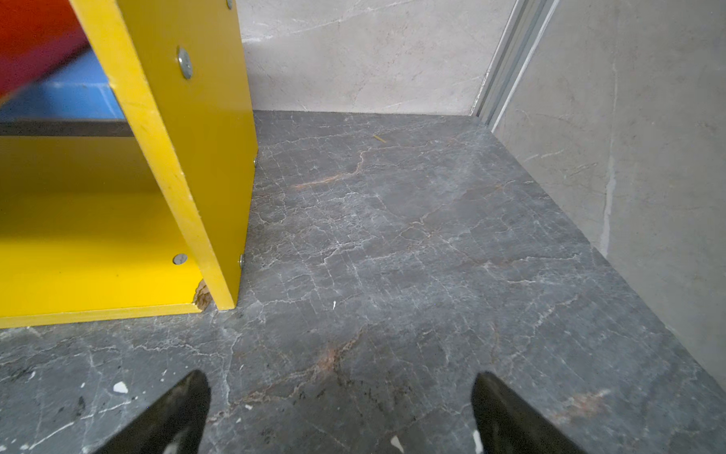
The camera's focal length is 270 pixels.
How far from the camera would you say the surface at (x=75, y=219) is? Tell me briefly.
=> Roughly 0.202 m.
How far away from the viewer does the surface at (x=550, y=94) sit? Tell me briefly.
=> Depth: 0.385 m.
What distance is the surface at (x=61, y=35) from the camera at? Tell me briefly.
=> Depth: 0.085 m.
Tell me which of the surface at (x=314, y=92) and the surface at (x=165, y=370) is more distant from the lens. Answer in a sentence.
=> My answer is the surface at (x=314, y=92).
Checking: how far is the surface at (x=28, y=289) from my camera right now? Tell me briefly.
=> 0.162 m from the camera.
